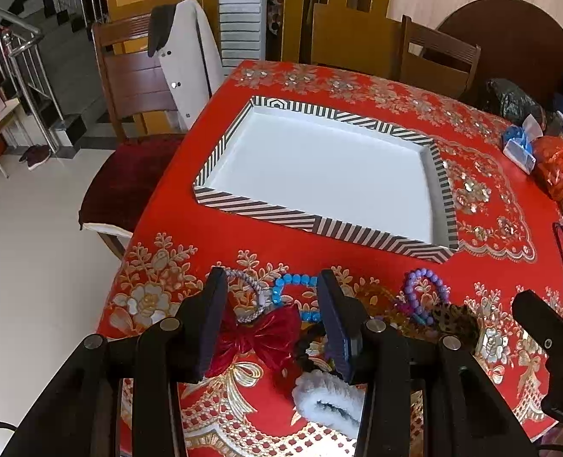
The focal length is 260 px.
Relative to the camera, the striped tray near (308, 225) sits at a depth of 296 mm.
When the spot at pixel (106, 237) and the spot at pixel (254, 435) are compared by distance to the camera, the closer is the spot at pixel (254, 435).
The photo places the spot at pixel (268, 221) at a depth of 312 mm.
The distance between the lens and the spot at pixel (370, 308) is 258 mm.
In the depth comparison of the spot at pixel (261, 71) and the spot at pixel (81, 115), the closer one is the spot at pixel (261, 71).
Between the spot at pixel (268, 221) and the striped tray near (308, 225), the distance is 49 mm.
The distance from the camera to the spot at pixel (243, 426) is 189 mm.
